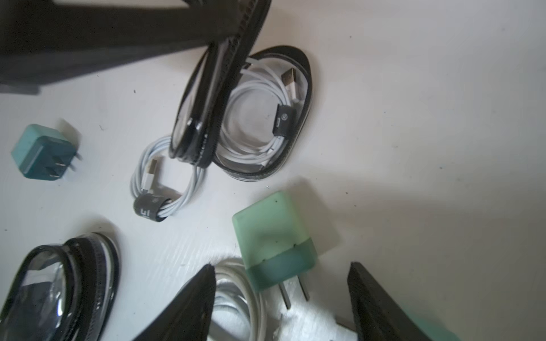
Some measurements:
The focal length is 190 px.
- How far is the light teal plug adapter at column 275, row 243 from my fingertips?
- ~0.02 m
